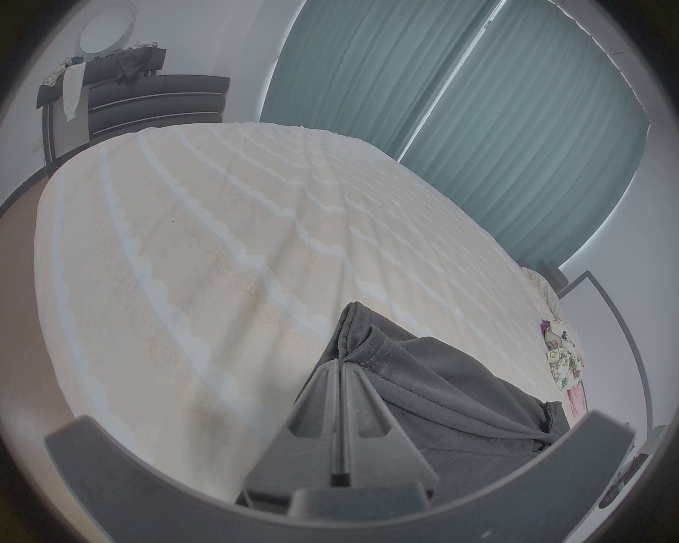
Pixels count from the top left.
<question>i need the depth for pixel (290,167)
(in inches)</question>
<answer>Its depth is about 12.3 inches.</answer>
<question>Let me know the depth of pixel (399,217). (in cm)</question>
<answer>About 36.8 centimetres from the camera.</answer>
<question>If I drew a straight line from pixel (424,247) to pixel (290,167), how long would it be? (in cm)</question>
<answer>Around 29.5 centimetres.</answer>
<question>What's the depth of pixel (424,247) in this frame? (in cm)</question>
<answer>It's 32.8 centimetres away.</answer>
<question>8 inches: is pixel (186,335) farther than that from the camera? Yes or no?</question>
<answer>no</answer>
